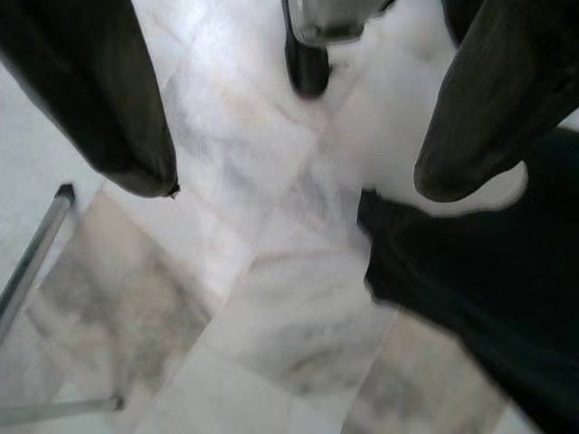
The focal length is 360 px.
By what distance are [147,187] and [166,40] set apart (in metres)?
0.616

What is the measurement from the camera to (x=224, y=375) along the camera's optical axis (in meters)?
0.717

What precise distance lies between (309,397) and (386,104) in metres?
0.585

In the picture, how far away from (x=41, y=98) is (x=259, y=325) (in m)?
0.668

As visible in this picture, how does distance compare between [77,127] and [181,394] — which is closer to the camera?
[77,127]

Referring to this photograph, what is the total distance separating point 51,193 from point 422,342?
751 mm

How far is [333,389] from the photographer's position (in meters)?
0.729

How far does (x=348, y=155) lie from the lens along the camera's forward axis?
2.089 ft

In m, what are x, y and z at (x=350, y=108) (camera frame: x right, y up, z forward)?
(0.105, 0.198, 0.621)

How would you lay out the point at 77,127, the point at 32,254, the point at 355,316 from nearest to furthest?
1. the point at 77,127
2. the point at 32,254
3. the point at 355,316

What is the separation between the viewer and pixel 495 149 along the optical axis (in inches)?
2.92

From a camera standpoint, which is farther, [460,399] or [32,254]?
[460,399]

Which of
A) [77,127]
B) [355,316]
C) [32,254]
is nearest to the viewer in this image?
[77,127]

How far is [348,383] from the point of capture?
2.387ft

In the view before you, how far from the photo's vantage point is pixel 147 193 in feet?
0.296

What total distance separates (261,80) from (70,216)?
41.9 centimetres

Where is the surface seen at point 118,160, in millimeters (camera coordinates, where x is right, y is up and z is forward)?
(-35, 13, 73)

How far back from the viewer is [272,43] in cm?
60.1

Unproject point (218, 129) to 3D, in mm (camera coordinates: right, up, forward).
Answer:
(-124, 162, 626)

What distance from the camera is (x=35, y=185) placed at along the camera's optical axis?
63.5 cm

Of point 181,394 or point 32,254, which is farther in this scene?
point 181,394

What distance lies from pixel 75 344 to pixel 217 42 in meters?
0.622

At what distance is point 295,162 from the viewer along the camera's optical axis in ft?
2.094
